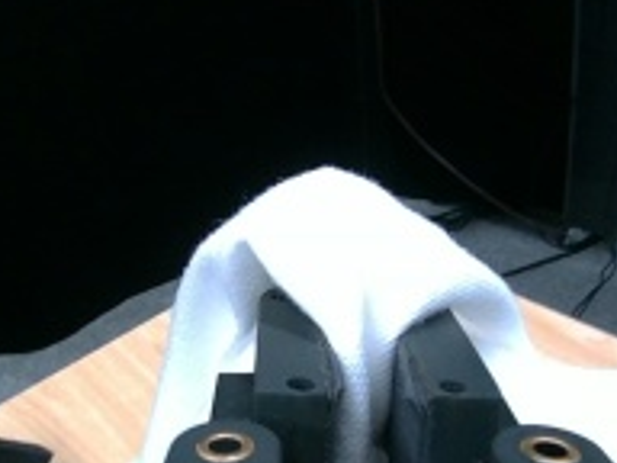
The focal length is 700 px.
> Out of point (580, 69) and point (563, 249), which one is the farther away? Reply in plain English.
Point (563, 249), by depth.
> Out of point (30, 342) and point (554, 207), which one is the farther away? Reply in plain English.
Point (554, 207), by depth.
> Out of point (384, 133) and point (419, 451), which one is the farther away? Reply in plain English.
Point (384, 133), by depth.
